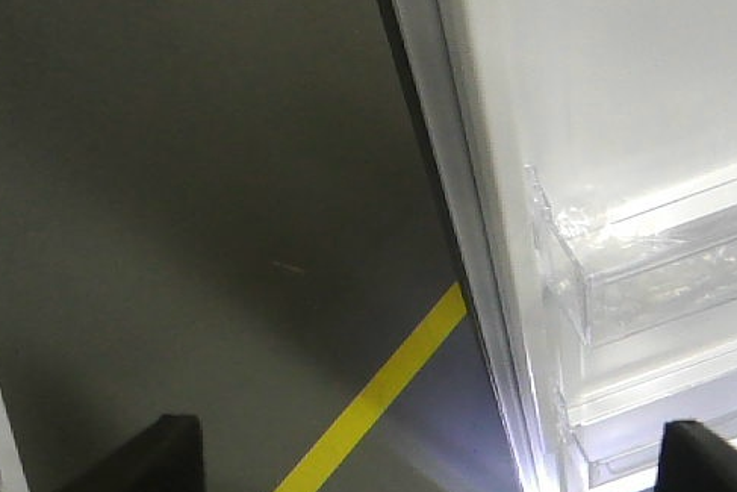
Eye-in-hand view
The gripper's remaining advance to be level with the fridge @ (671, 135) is 31.9 cm.
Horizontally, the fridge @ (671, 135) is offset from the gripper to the right.
